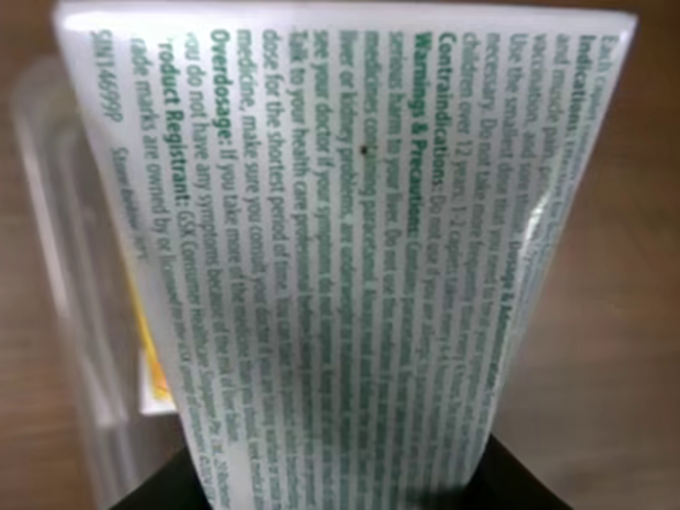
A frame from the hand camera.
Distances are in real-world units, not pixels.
How long would a straight line from point column 575, row 227 to point column 288, row 452 be? 33.3 centimetres
Give the depth of point column 50, row 125 relative to the camera. 23.6 centimetres
Seen from the camera, which is farther off, point column 288, row 452 or point column 648, row 95? point column 648, row 95
How far back from the lens is point column 641, row 34? 37.3 centimetres
Tell me how far into the scene point column 575, row 227 sits, measured from the camera. 33.7 centimetres
Checking: how far is point column 224, row 480 from my camera right now? 6.4 centimetres
Tell me the distance from the camera to point column 642, row 61. 37.2 centimetres
Please give distance of point column 648, row 95 from point column 641, row 34. 5.1 centimetres
